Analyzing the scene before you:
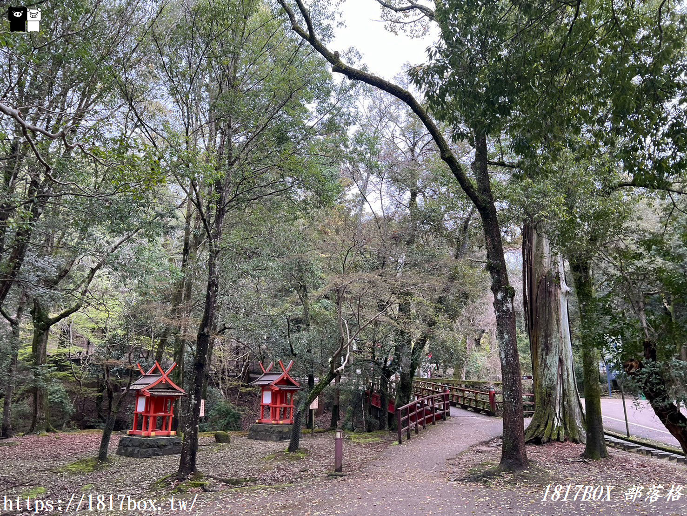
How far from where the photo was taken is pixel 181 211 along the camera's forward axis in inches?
661

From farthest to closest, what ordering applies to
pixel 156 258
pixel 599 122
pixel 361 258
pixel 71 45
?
1. pixel 361 258
2. pixel 156 258
3. pixel 71 45
4. pixel 599 122

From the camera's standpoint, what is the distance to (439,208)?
1527 cm

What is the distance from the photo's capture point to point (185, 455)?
825 cm

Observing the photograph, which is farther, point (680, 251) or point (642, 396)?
point (642, 396)

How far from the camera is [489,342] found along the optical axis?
109 ft

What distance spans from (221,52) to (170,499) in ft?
28.3

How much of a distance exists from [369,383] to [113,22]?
14635 mm

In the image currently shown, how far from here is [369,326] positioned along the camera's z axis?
15016 mm

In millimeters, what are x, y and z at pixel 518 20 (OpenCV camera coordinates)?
(2443, -3302, 5914)

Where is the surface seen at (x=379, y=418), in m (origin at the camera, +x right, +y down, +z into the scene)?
(1.44, 6.38, 16.84)

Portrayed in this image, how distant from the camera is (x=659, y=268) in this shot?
6.38 meters

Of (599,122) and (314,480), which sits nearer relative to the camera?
(599,122)

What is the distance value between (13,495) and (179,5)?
35.9 feet

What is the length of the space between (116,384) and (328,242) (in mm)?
11220

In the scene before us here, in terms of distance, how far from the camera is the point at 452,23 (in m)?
6.17

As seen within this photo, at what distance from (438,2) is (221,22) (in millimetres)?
4398

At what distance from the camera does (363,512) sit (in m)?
5.84

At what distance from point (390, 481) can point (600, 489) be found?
3.24m

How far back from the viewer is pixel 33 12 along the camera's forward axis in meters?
5.74

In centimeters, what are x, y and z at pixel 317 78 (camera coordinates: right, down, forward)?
(-60, -421, 997)

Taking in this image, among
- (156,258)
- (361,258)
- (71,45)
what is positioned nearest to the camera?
(71,45)

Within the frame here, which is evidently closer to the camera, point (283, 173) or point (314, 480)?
point (314, 480)
